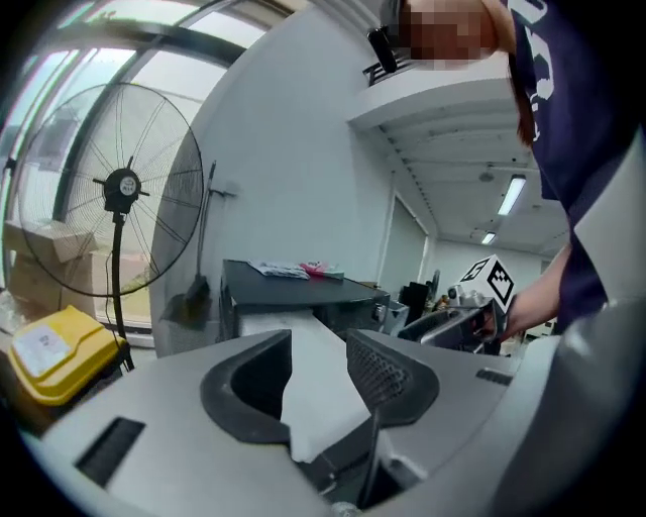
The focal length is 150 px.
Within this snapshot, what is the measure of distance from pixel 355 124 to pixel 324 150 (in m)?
0.702

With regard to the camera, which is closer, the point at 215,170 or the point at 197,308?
the point at 197,308

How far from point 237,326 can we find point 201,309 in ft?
2.028

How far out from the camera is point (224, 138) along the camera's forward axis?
0.717 metres

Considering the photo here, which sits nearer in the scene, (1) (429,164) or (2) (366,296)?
(2) (366,296)

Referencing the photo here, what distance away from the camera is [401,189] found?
2.546 m

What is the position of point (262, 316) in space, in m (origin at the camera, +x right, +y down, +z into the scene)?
(-0.120, 0.129, 0.295)

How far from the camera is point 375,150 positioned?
184.1cm

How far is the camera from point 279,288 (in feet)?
1.373

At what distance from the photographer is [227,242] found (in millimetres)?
854

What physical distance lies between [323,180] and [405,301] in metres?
3.072

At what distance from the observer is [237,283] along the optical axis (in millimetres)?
378

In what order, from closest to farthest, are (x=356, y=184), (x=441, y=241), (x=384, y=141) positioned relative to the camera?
(x=356, y=184)
(x=384, y=141)
(x=441, y=241)

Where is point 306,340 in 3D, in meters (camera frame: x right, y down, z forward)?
(-0.027, 0.164, 0.268)

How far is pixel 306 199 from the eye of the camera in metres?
1.211

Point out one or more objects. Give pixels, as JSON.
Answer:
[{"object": "drawer", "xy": [317, 373]}]

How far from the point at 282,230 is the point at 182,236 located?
2.133 ft

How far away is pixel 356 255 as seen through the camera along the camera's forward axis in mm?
1821
